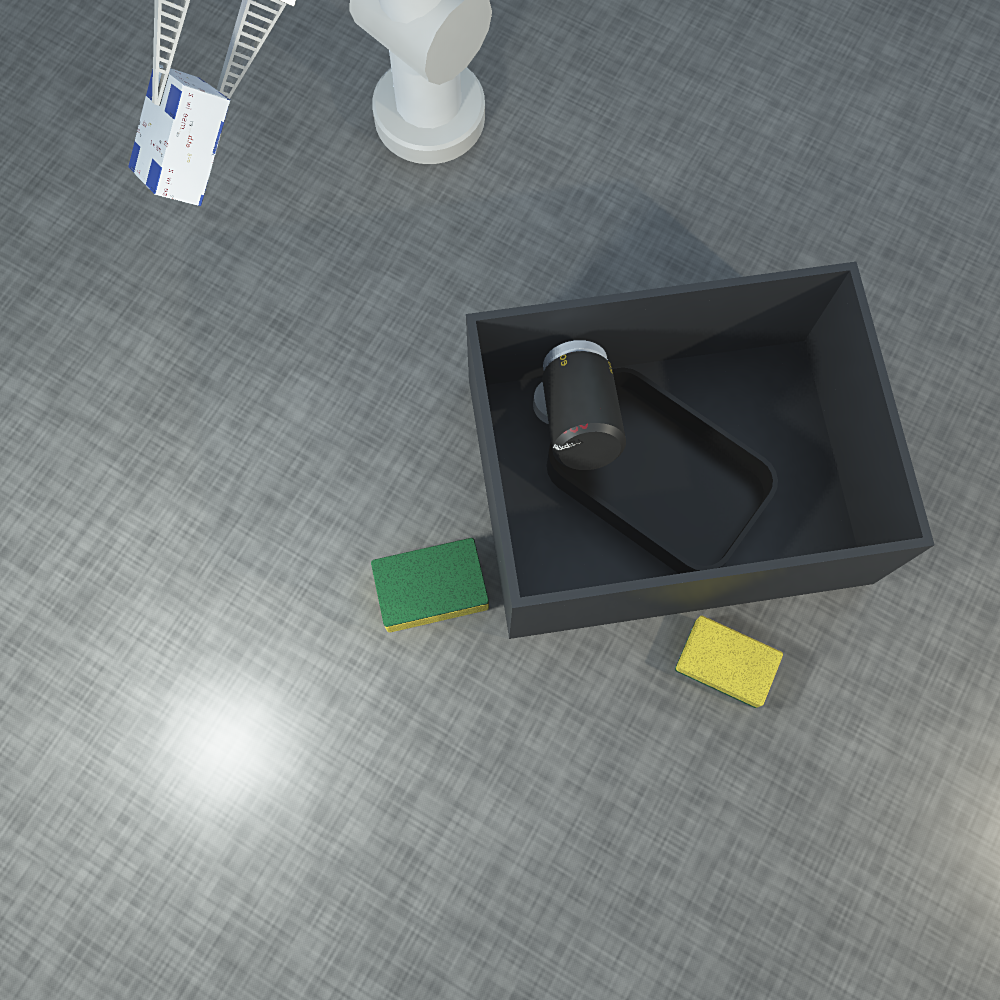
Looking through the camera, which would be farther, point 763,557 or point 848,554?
point 763,557

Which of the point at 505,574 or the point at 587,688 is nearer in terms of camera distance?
the point at 505,574

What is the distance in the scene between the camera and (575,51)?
1.377 m

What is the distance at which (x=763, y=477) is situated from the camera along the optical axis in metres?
1.194

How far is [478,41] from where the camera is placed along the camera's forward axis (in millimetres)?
1192

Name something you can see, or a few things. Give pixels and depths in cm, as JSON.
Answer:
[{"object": "sponge", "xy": [430, 585], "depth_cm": 113.5}]

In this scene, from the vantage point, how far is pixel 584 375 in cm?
109.3

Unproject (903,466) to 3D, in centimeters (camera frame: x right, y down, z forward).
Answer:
(38.6, -3.2, 104.1)

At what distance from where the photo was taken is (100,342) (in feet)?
4.120

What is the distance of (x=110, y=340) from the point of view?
49.47 inches

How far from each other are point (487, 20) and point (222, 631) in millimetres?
716

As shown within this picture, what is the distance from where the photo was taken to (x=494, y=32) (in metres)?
1.384

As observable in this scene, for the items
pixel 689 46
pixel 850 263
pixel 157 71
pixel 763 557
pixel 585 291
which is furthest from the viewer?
pixel 689 46

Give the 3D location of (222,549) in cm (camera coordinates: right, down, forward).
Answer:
(-30.2, 5.4, 118.6)

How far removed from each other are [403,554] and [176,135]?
0.460 meters

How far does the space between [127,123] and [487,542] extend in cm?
69.3

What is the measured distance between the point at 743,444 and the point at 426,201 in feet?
1.581

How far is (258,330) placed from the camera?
1.262m
